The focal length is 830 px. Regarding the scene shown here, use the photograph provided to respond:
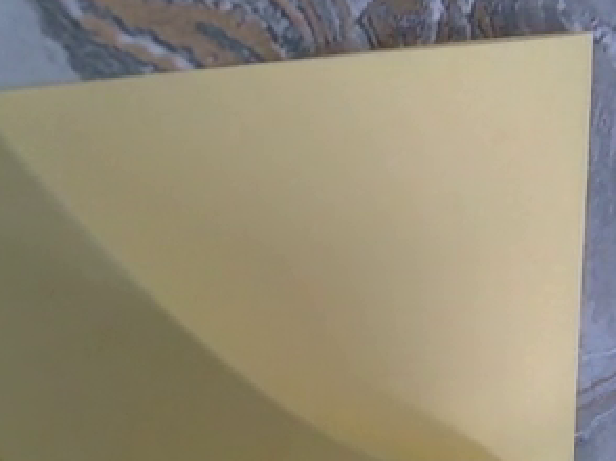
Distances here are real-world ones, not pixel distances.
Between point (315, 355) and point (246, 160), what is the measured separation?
0.062ft

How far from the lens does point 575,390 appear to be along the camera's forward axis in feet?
0.337

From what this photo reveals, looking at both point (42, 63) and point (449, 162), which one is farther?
point (449, 162)

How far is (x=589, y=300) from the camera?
0.104 metres

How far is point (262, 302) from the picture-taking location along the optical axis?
7.1cm

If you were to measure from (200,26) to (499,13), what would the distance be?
0.112 ft

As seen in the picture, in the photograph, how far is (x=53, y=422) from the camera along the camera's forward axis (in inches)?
2.46

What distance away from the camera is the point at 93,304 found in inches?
2.48

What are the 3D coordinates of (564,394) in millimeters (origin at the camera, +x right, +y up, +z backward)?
(33, -21, -101)

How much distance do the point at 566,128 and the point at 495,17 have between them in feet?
0.053

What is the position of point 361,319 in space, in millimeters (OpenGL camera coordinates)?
(5, -8, -77)

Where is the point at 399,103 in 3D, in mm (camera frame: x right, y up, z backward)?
(8, 12, -77)

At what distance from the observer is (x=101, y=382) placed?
0.064 metres

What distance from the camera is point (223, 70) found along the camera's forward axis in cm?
6.7

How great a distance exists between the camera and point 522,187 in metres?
0.089

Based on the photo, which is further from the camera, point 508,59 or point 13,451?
point 508,59

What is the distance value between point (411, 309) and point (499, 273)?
0.013 m

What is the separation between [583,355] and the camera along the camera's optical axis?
10.5 centimetres

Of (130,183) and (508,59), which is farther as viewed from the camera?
(508,59)

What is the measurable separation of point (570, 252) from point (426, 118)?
0.030m
